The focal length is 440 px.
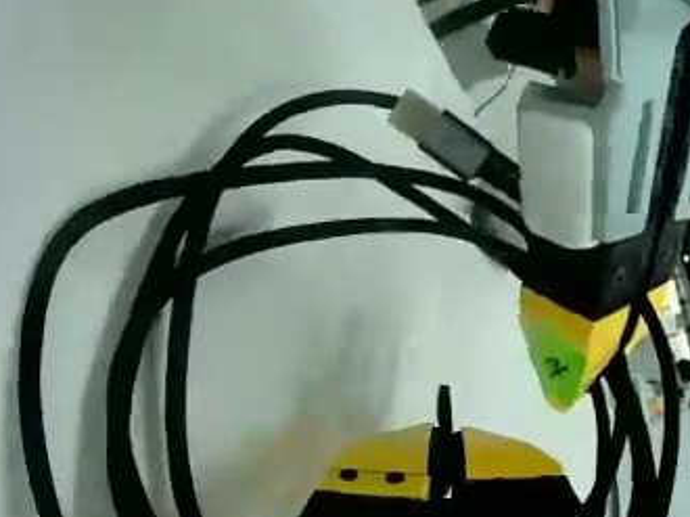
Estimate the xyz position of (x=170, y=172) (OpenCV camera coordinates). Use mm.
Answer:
(-46, -20, 106)

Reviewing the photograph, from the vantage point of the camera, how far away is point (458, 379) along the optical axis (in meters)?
0.20

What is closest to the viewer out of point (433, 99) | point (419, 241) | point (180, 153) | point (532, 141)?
point (532, 141)

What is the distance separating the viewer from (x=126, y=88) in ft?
0.32

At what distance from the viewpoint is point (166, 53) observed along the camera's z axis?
4.34 inches

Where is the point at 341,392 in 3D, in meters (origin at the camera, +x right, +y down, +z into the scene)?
(-0.002, 0.042, 0.137)

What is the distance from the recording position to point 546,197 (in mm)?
91

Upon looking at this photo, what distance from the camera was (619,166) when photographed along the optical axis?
0.08m

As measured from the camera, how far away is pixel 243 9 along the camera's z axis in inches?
5.61

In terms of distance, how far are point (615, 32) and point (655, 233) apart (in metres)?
0.07

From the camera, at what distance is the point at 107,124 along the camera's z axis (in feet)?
0.30

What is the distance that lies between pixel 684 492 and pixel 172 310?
631mm

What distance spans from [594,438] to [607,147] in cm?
52.4

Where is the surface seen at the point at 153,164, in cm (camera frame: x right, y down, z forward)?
(-4.9, -2.1, 10.2)

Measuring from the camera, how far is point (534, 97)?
8.6 centimetres

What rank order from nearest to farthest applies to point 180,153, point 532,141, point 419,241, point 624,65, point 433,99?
point 624,65 → point 532,141 → point 180,153 → point 419,241 → point 433,99

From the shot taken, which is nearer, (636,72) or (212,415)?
(636,72)

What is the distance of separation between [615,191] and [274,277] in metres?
0.09

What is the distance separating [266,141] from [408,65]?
0.18 m

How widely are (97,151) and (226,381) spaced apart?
61mm

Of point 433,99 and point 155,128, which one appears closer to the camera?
point 155,128

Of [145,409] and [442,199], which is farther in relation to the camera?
[442,199]

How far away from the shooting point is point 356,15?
0.22m
